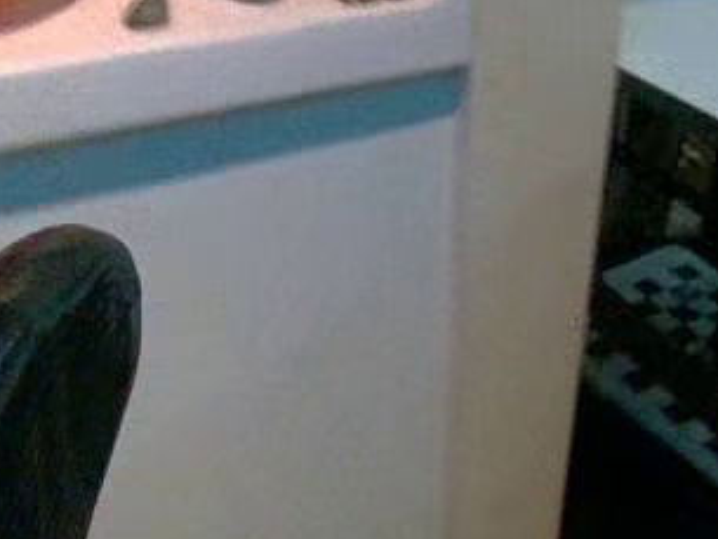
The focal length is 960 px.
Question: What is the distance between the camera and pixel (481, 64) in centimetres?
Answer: 46.9 centimeters

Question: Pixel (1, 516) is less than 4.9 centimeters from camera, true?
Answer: no

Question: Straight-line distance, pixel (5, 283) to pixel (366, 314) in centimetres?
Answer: 46.4 centimeters

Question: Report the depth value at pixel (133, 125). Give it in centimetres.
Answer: 41.0 centimeters

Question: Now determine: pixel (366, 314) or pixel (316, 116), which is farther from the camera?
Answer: pixel (366, 314)

